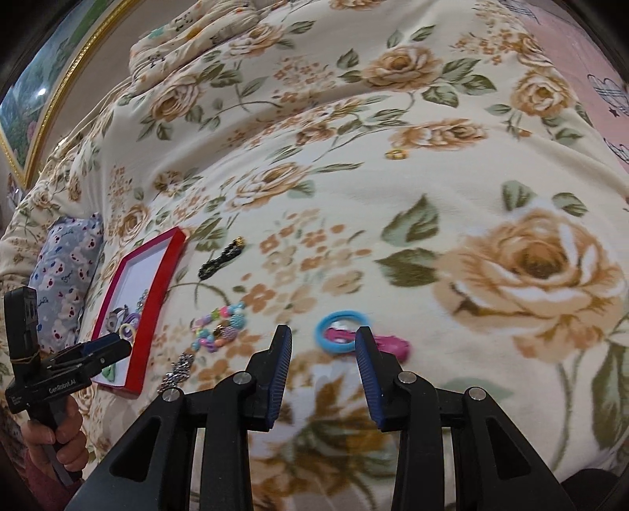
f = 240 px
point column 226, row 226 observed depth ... 35.4 cm
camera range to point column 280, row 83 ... 44.5 cm
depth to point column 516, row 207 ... 16.1 cm
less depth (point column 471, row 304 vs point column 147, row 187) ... point column 471, row 304
